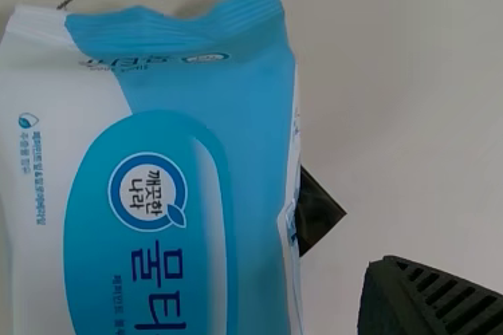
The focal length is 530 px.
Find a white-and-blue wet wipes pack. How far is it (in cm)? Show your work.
Pixel: (145, 125)
Endpoints: (8, 257), (293, 238)
Apparent size = sqrt((293 - 8)^2 + (257 - 238)^2) = 286 px
Physical size ≈ 7.4 cm
Distance from the camera = focal length * physical size / apparent size = 530 * 7.4 / 286 = 13.7 cm
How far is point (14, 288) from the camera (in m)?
0.14
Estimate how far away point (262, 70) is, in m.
0.13
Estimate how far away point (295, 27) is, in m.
0.17
